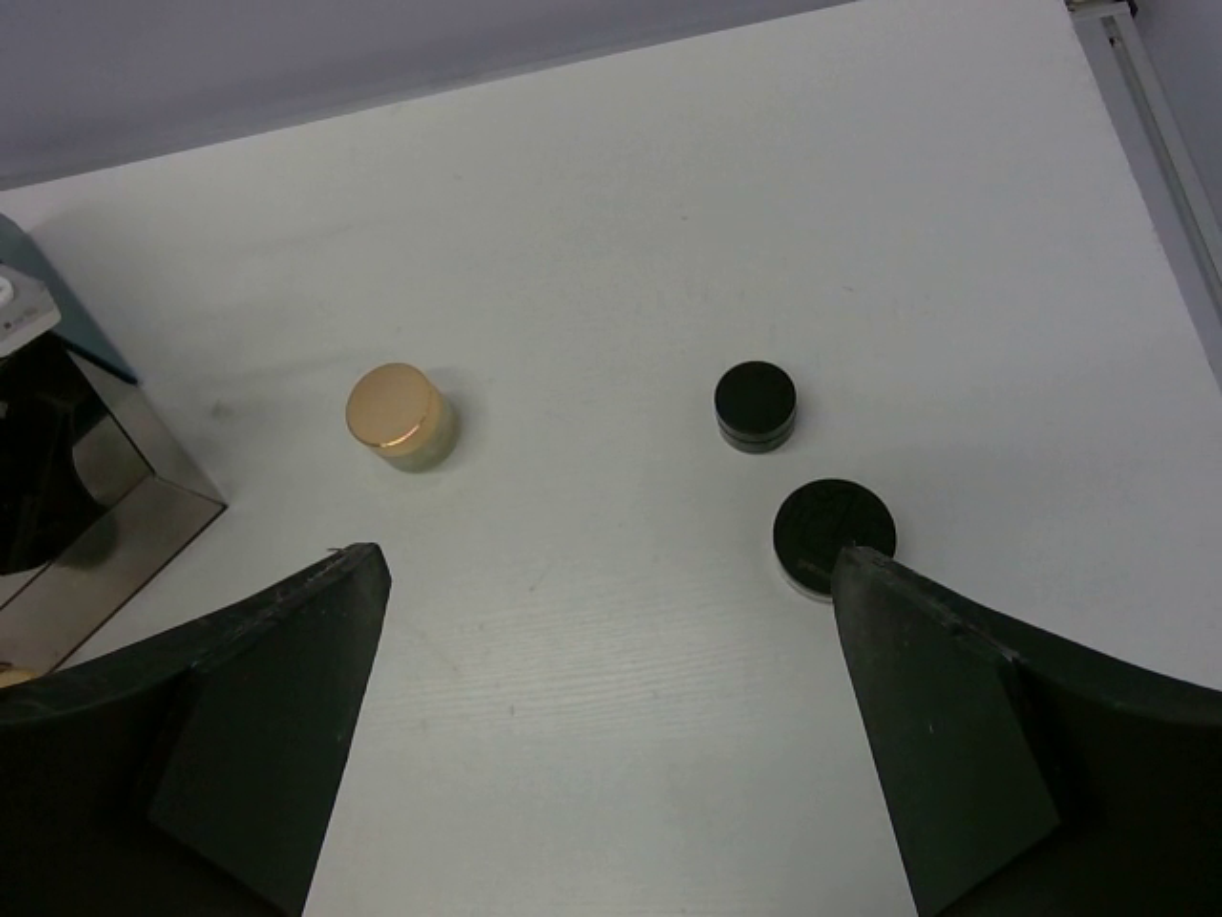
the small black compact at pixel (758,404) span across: 0.04m
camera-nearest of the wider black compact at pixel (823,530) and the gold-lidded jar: the wider black compact
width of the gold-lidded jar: 0.07m
